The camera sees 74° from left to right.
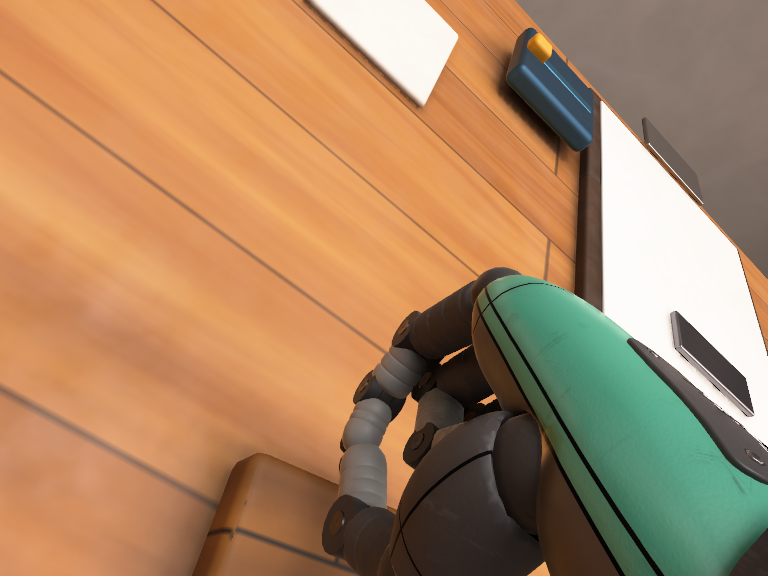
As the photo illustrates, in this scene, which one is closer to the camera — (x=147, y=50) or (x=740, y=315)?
(x=147, y=50)

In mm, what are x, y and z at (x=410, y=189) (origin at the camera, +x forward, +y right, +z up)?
(370, 19, 72)

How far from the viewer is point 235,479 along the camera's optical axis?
0.637 feet

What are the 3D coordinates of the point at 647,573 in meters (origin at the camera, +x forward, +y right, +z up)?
(0.066, 0.034, -0.037)

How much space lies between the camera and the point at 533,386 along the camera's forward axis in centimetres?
9.9

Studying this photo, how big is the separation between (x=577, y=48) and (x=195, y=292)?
12.005ft

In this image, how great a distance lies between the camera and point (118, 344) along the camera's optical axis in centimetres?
20.3

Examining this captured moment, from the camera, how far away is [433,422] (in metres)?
0.16

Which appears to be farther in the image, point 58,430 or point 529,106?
point 529,106

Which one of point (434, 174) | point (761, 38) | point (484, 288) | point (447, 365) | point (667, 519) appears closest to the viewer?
point (667, 519)

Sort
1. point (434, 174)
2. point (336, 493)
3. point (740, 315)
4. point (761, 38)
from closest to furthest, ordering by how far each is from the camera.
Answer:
point (336, 493) < point (434, 174) < point (740, 315) < point (761, 38)

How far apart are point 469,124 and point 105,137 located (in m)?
0.32

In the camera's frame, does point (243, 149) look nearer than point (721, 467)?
No

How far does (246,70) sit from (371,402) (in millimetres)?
241

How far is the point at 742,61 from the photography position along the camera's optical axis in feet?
10.07

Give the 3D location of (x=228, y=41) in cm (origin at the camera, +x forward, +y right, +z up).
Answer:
(32.0, -9.8, 15.5)

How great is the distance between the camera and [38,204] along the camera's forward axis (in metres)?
0.21

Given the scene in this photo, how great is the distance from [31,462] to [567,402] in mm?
175

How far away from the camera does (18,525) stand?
16.2 centimetres

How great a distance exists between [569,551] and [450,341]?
8.6 centimetres

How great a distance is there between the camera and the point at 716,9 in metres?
2.93

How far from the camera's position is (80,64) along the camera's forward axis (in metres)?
0.25

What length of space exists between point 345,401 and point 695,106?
12.741 feet
